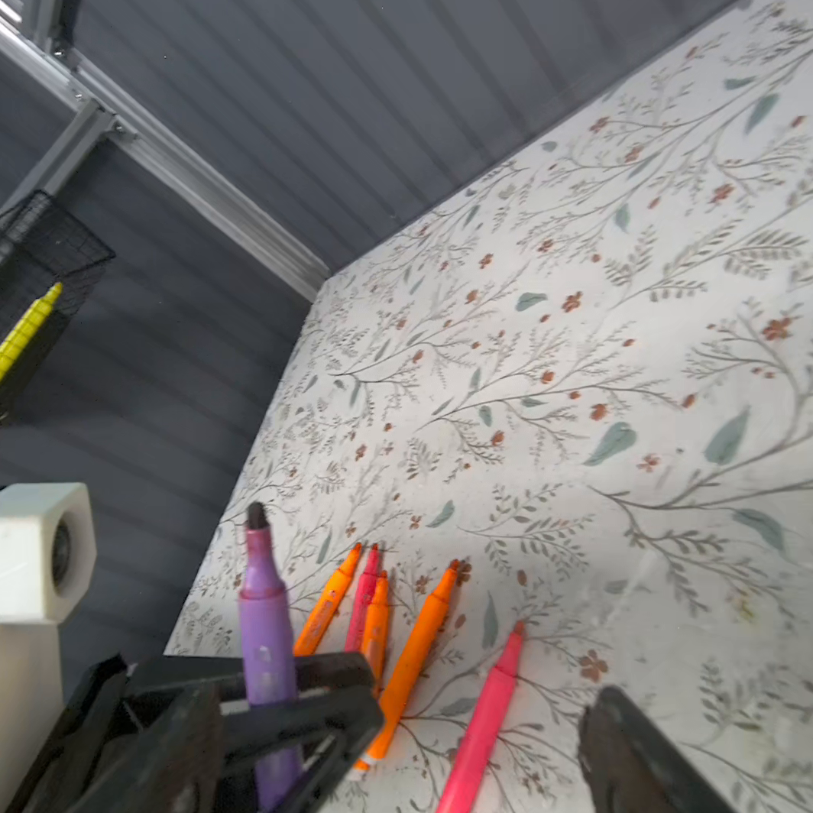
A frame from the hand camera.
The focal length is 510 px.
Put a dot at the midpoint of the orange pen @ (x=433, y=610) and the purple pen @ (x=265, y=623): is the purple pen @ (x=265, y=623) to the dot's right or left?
left
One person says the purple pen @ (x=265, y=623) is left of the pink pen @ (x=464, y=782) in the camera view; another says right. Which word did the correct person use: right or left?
left
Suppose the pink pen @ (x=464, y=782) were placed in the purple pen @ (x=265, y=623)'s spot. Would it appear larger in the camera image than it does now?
yes
